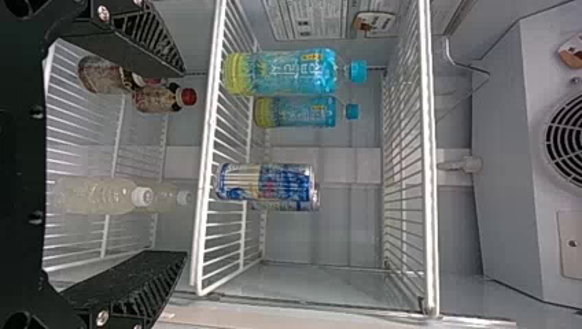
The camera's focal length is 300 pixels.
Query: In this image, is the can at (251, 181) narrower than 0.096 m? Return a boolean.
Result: True
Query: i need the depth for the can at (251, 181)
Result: Approx. 39.8 cm.
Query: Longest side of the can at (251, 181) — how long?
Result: Approx. 13.2 cm.
